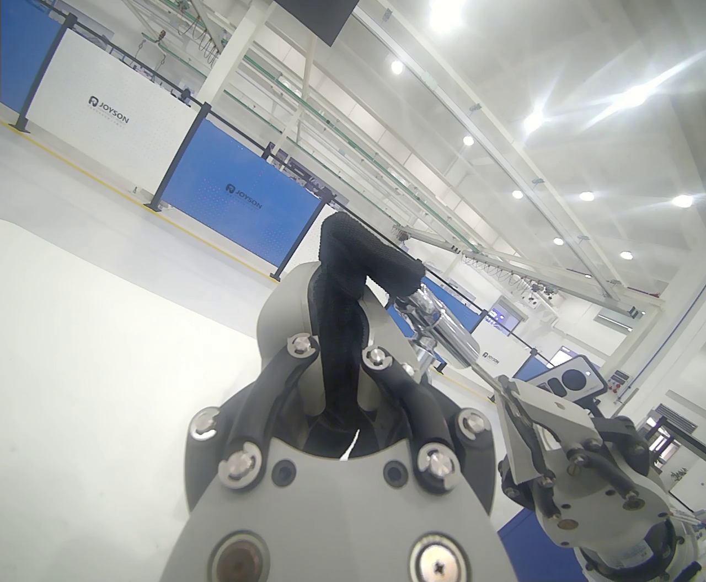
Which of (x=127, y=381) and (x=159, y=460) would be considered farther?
(x=127, y=381)

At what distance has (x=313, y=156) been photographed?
5.79 meters

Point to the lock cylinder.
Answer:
[444, 327]

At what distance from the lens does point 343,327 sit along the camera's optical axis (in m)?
0.12

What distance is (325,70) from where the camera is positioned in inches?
165.23

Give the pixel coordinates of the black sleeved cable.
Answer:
(353, 264)

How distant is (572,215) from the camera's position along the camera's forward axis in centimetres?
395.1

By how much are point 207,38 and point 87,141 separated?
3.38 metres

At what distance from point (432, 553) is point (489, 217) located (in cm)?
638.7

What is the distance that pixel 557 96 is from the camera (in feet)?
9.30

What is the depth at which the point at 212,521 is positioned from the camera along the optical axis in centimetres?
5.2

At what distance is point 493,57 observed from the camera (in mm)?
2831

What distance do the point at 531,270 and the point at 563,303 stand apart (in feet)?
3.69

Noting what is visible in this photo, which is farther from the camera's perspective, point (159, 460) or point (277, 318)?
point (159, 460)

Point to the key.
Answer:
[486,376]

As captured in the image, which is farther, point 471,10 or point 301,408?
point 471,10

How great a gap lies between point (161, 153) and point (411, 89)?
3618mm

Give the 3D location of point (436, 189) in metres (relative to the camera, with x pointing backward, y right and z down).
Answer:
(-5.781, 2.081, -2.246)

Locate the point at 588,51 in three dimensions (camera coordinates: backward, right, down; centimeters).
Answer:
(-227.7, 245.7, -239.4)

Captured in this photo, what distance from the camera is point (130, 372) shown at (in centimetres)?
32.9
